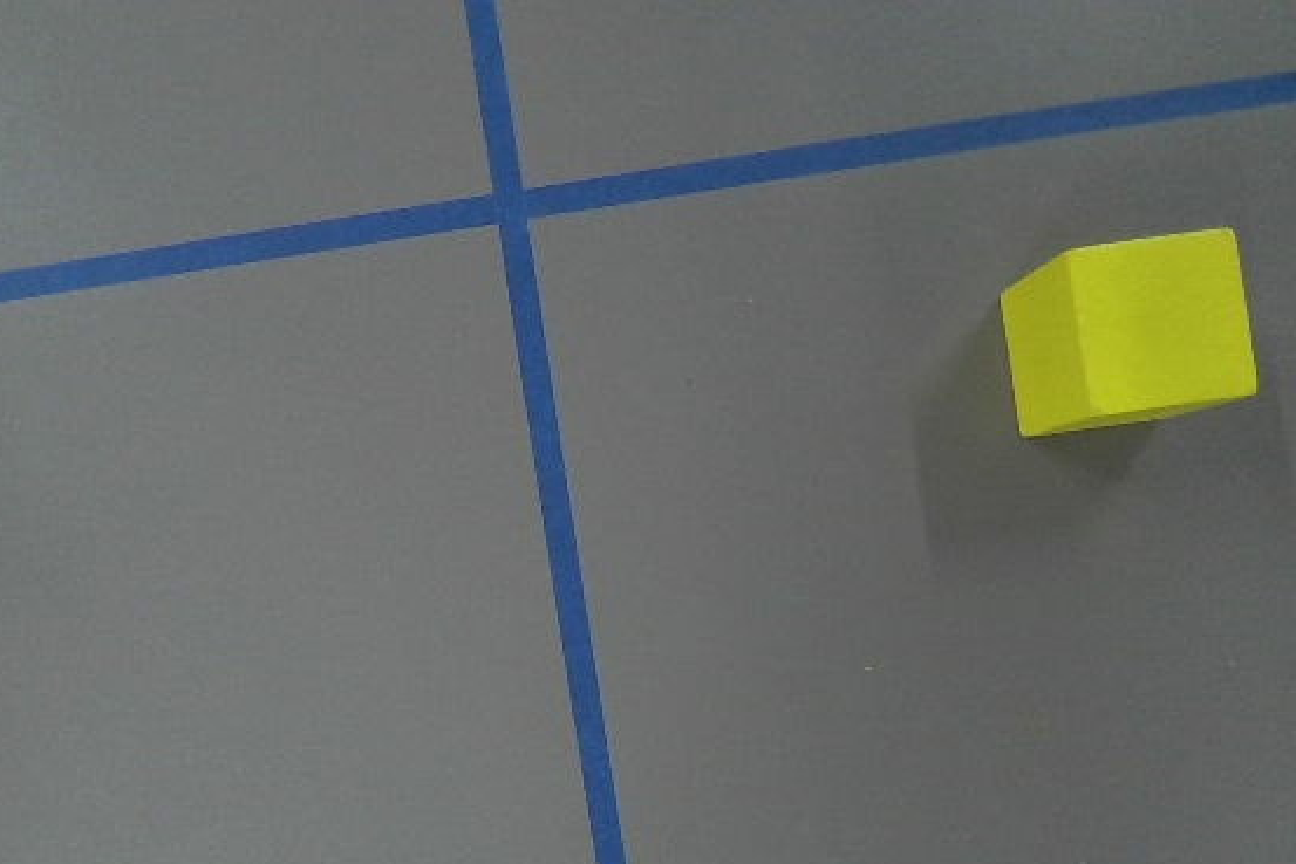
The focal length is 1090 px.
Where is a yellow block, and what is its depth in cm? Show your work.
Pixel: (1126, 333)
Edges: (1115, 245), (1140, 421)
Size in pixels = sqrt((1140 - 1115)**2 + (421 - 245)**2) = 178 px
True size ~ 5.2 cm
Distance = focal length * true size / size in pixels = 1090 * 5.2 / 178 = 31.8 cm
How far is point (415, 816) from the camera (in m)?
0.375
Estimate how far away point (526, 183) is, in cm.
36.9
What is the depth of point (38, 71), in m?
0.370
